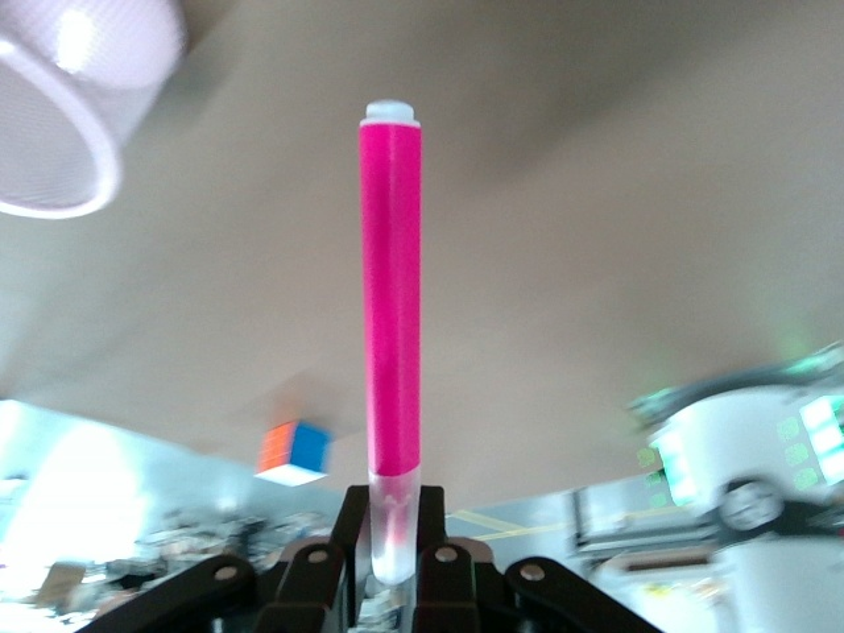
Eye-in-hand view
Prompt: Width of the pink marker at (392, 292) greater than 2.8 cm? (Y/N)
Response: N

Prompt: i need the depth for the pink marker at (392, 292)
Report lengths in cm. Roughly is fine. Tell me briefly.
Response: About 12 cm.

